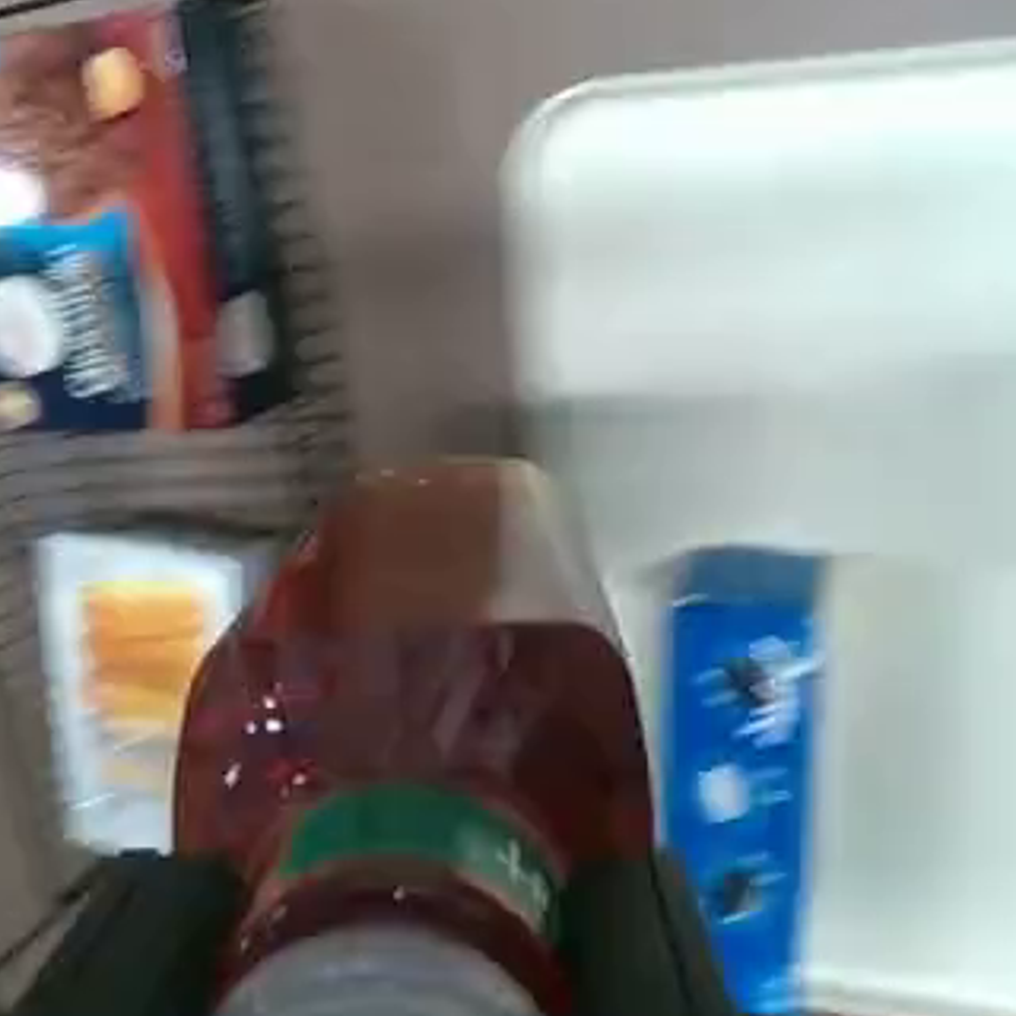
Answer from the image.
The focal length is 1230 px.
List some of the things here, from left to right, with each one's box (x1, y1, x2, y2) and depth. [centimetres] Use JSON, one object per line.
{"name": "white food package", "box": [35, 530, 270, 854], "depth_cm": 53.0}
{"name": "blue box", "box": [664, 546, 826, 1016], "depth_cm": 43.2}

